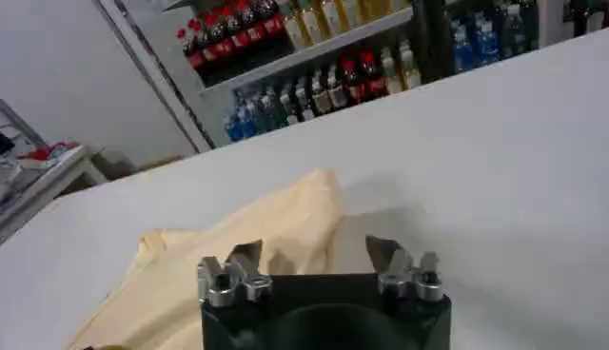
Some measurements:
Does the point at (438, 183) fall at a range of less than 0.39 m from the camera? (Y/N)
Y
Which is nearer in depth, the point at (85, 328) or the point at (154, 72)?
The nearer one is the point at (85, 328).
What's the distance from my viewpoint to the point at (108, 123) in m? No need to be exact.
I'd estimate 2.3 m.
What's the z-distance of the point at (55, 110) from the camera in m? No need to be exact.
2.3 m, roughly.
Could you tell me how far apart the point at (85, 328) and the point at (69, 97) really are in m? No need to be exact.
~2.5 m
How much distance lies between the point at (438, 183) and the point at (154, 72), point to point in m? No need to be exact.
Looks like 2.1 m.
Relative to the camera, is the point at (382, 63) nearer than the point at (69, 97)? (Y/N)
Y
